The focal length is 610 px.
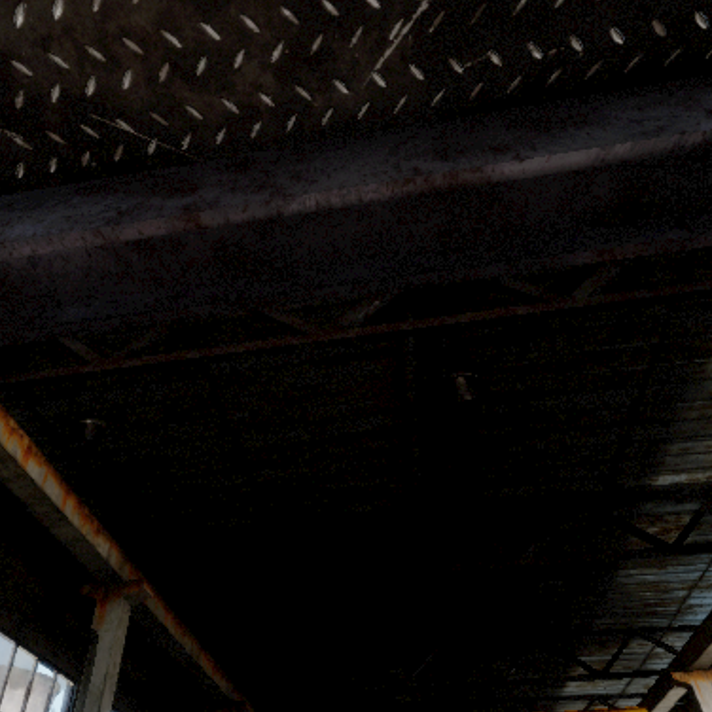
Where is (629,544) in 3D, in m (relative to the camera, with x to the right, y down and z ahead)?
(6.38, 4.44, 15.16)

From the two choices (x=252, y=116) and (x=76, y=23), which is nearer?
(x=76, y=23)

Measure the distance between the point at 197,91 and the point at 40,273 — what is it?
47cm

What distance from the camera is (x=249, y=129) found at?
107cm

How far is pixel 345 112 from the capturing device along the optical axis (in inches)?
42.2

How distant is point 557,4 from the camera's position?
0.98 m

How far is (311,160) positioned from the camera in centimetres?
106

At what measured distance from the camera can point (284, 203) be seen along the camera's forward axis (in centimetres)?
99

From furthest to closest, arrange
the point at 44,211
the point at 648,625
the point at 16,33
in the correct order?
the point at 648,625 → the point at 44,211 → the point at 16,33

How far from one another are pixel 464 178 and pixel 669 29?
415 millimetres

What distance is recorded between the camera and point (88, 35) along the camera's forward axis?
3.06 feet

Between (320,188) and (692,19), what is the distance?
2.15 feet

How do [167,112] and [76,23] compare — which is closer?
[76,23]

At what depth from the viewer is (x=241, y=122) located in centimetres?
106

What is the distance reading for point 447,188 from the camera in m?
1.00

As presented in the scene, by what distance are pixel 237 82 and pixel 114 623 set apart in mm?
11540

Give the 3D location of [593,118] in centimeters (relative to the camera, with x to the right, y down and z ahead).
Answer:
(39, -40, 104)

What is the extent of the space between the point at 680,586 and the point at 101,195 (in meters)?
19.4

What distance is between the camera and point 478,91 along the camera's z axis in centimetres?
107

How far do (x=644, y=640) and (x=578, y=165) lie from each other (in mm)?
22788

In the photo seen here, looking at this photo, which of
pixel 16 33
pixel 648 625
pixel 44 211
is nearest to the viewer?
pixel 16 33

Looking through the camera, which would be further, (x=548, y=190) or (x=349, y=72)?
(x=548, y=190)

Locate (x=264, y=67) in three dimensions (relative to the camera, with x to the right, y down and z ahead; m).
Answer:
(-0.16, -0.49, 1.00)
